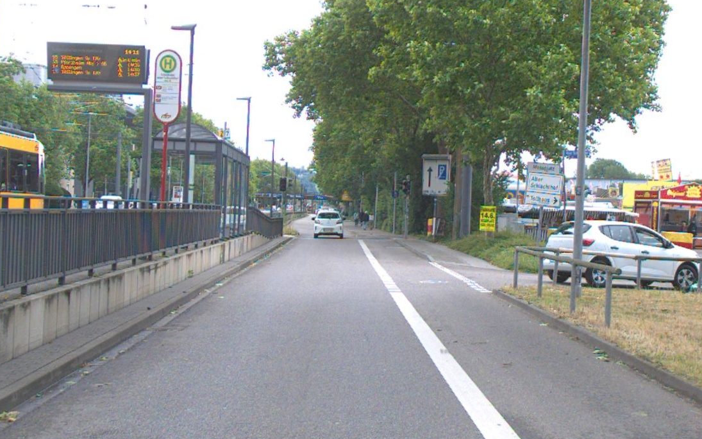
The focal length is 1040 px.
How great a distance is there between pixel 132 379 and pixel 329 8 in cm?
4672

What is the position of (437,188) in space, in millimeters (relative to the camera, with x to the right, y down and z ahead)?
(4450, -1531, 52962)

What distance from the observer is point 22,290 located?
10399mm

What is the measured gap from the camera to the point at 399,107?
5976 centimetres

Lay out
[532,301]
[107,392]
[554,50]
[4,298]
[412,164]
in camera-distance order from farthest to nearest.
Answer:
1. [412,164]
2. [554,50]
3. [532,301]
4. [4,298]
5. [107,392]

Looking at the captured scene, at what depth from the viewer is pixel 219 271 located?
78.8ft

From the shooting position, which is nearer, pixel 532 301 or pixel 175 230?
pixel 532 301

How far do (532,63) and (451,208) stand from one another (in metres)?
16.9

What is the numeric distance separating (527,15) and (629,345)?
25711mm

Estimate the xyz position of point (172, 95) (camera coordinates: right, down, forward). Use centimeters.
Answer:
(-350, -232, 2039)

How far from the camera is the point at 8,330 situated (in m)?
9.29

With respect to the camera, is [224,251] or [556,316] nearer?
[556,316]

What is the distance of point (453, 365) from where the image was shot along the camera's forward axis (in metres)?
10.6

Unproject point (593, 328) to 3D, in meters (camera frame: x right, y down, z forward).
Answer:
(3.07, 1.31, 13.09)

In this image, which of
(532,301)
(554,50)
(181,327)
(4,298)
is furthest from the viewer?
(554,50)

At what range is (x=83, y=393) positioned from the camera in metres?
8.76

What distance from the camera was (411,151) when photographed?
63.6 metres

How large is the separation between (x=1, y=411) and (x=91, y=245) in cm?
554

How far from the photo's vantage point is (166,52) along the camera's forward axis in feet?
66.8

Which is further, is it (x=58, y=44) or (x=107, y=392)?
(x=58, y=44)

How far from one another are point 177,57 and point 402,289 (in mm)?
6238

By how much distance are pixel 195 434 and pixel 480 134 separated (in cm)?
2975

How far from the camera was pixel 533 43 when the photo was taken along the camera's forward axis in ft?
123
